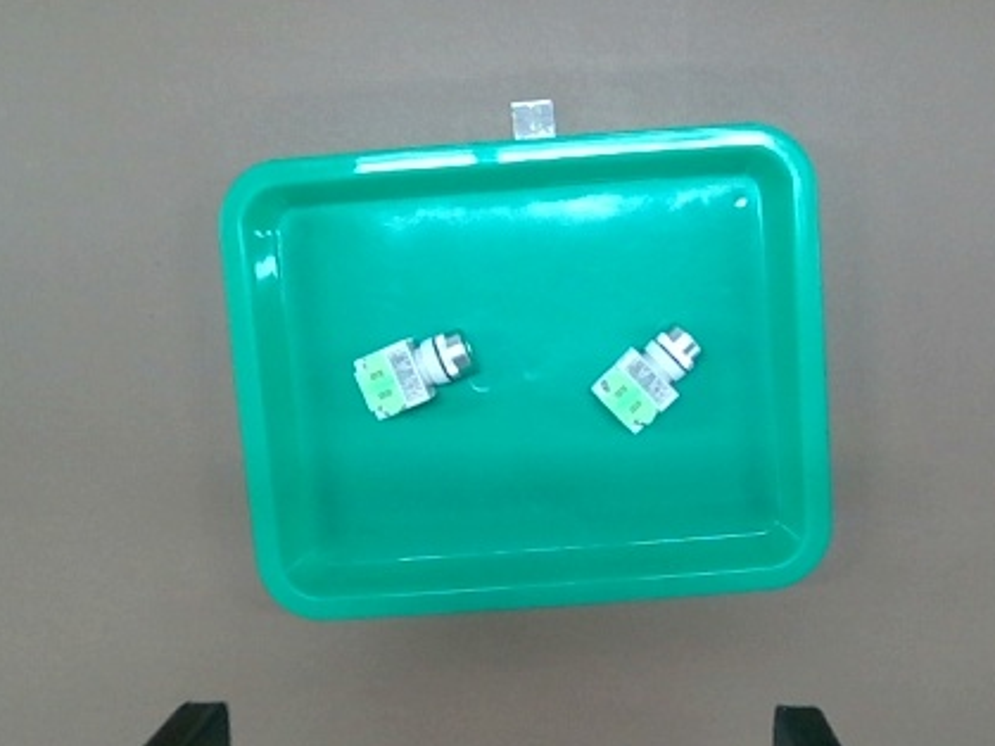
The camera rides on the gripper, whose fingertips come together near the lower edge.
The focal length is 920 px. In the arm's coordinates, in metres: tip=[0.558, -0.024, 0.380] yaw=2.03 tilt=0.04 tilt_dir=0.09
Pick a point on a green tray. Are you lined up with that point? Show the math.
Green tray: at (504, 497)
Where the gripper would land: (556, 399)
Offset right in the image ≈ -0.033 m
Offset up in the image ≈ -0.060 m
Image right, in the arm's axes = (cos(yaw), sin(yaw)) = (cos(2.03), sin(2.03)) = (-0.443, 0.896)
Image up, in the arm's axes = (-sin(yaw), cos(yaw)) = (-0.896, -0.443)
Move = offset right · image right + offset up · image up = -0.033 · (-0.443, 0.896) + (-0.060) · (-0.896, -0.443) = (0.068, -0.003) m
New position = tip + move = (0.558, -0.024) + (0.068, -0.003) = (0.626, -0.027) m
Distance to move = √(0.068² + (-0.003)²) = 0.068 m
Lined up (within 0.02 m)? 0.068 ≥ 0.02, so no
